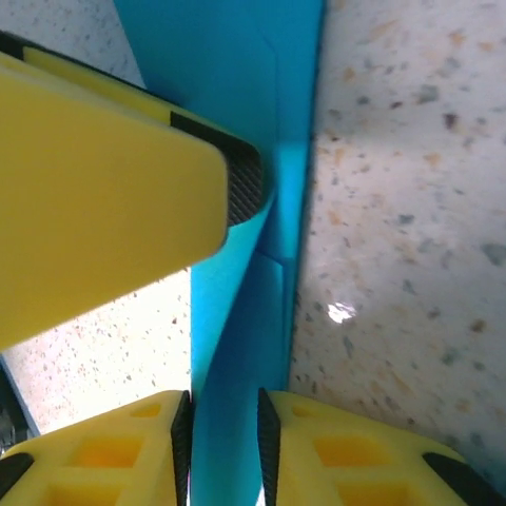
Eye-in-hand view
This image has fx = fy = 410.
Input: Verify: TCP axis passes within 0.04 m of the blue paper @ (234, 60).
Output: No
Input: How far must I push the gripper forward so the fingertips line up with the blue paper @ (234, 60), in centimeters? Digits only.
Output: 3.6
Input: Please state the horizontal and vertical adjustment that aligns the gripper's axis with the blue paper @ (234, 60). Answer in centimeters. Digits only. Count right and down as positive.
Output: (0.2, -7.1)
